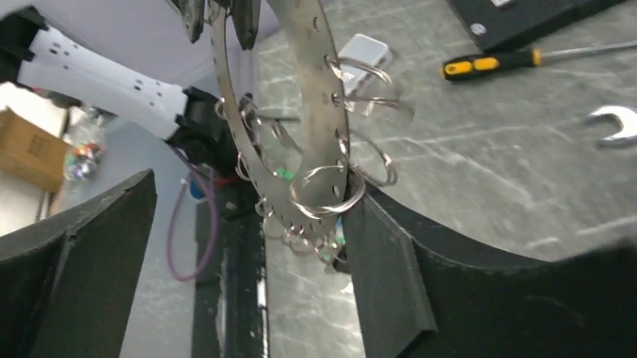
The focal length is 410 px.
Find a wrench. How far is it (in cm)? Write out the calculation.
Pixel: (634, 120)
Edges: (621, 106), (621, 146)
Span in the image = 146 - 106 = 40 px
True span ~ 3.8 cm
Distance from the camera = focal length * true span / span in the image = 410 * 3.8 / 40 = 39.0 cm
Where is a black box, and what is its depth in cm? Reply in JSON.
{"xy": [510, 6], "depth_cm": 48.8}
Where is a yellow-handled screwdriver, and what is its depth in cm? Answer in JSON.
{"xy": [469, 67], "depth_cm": 47.7}
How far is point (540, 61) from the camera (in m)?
0.46
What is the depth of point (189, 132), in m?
0.55
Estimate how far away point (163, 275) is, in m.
0.63
